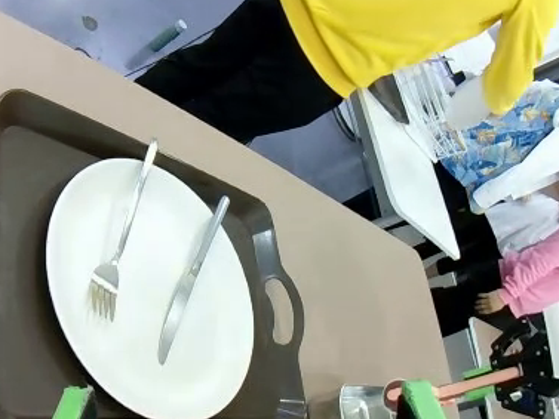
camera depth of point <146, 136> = 59 cm
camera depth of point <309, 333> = 71 cm
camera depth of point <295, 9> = 110 cm
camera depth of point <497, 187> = 206 cm
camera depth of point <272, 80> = 120 cm
